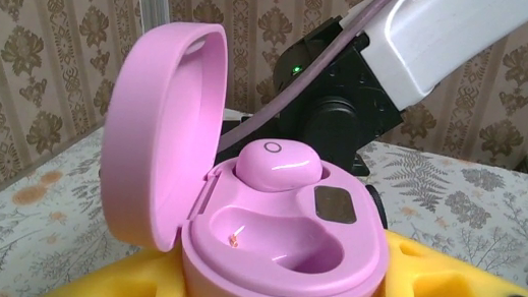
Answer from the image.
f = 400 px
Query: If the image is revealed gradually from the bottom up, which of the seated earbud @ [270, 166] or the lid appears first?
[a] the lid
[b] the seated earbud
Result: b
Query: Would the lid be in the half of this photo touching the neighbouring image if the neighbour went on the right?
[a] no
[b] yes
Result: a
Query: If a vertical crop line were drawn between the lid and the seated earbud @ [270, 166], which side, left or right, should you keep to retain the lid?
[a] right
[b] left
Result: b
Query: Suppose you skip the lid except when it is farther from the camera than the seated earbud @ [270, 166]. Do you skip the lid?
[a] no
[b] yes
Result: b
